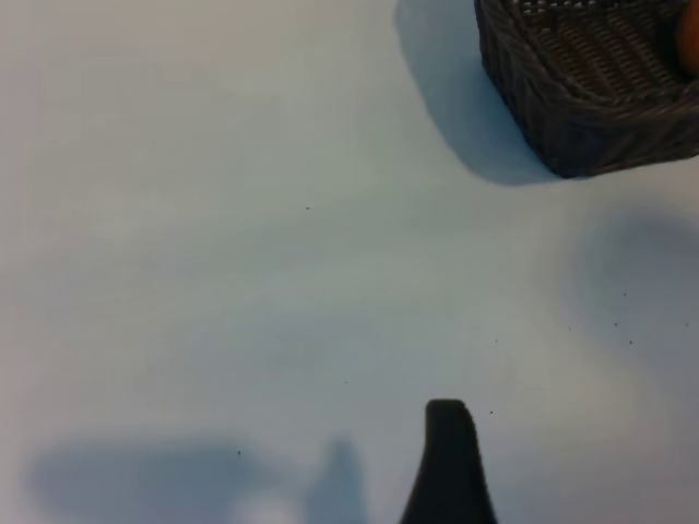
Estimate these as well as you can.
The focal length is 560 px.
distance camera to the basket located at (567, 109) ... 13.1 in
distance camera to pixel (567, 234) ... 15.7 in
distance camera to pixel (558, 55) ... 17.8 in
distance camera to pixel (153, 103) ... 18.2 in
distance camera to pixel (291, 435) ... 12.5 in
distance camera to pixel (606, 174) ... 16.7 in
